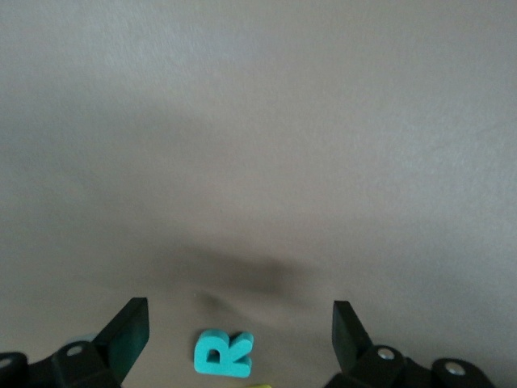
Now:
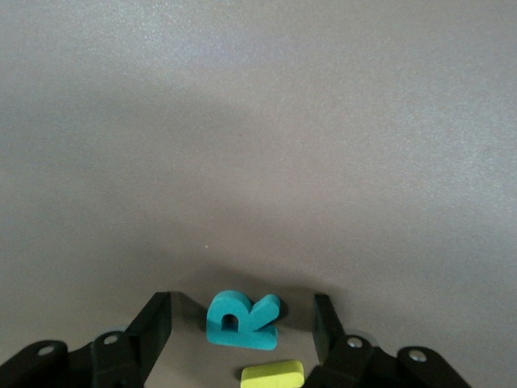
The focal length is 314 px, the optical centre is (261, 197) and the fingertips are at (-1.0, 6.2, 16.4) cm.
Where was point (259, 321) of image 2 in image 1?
[237, 354]
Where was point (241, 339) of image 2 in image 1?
[222, 368]
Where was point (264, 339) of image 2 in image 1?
[240, 368]
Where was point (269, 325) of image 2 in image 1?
[244, 357]
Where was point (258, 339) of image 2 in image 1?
[236, 369]
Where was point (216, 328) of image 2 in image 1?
[202, 360]
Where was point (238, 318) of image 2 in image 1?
[220, 352]
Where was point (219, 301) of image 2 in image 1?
[204, 339]
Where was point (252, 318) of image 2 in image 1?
[231, 352]
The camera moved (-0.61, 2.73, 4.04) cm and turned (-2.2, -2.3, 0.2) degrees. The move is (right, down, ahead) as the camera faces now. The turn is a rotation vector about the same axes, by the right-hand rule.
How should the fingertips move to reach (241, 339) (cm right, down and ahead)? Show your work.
Same point in image 1: (222, 368)
Lens distortion: small, but there's too little parallax to triangulate reliably
Depth ≈ 14.8 cm
Right of the camera = (x - centre x) × depth / focal length = (241 - 261) × 14.8 / 314 = -0.9 cm
Down from the camera = (y - centre y) × depth / focal length = (339 - 197) × 14.8 / 314 = 6.7 cm
From the fingertips = (right, down, depth) - fingertips = (-0.9, 6.7, 14.8) - (-1.0, 6.2, 16.4) = (0.1, 0.5, -1.6) cm
Between the fingers? yes
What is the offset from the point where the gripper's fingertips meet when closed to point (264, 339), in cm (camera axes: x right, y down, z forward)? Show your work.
Same point in image 1: (240, 368)
Lens distortion: small, but there's too little parallax to triangulate reliably
Depth ≈ 14.7 cm
Right of the camera = (x - centre x) × depth / focal length = (264 - 261) × 14.7 / 314 = 0.1 cm
Down from the camera = (y - centre y) × depth / focal length = (339 - 197) × 14.7 / 314 = 6.6 cm
From the fingertips = (right, down, depth) - fingertips = (0.1, 6.6, 14.7) - (-1.0, 6.2, 16.4) = (1.1, 0.4, -1.7) cm
Between the fingers? yes
